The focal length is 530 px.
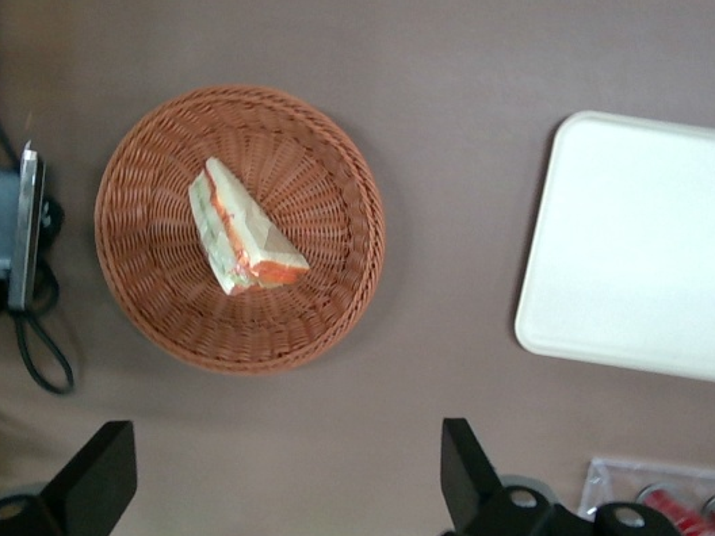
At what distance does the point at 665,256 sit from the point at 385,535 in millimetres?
467

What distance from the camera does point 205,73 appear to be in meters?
0.545

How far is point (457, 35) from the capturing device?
53.1 cm

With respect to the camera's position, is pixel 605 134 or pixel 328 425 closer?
pixel 605 134

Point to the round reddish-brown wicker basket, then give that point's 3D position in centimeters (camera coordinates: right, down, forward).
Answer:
(157,286), at (-21.8, 2.0, 57.2)

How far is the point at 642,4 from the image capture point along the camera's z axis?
1.709 feet

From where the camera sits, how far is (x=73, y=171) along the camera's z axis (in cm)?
57.0

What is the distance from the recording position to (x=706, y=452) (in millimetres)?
623

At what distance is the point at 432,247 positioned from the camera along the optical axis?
1.902 ft

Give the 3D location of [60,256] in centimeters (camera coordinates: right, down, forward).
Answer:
(-33.6, -1.3, 59.1)

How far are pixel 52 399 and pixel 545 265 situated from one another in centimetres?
59.7

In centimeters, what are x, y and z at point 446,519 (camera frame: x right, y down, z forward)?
(10.9, 30.9, 65.2)

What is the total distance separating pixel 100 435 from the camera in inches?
5.25

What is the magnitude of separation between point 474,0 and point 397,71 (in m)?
0.104

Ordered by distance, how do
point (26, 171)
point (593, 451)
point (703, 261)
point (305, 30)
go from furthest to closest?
point (593, 451) → point (703, 261) → point (305, 30) → point (26, 171)

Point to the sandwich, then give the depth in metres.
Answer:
(243,230), 0.469 metres

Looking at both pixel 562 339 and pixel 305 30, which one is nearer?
pixel 305 30

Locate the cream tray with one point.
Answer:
(664,253)

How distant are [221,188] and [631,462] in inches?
22.29

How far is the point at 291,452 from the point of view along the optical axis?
638 millimetres
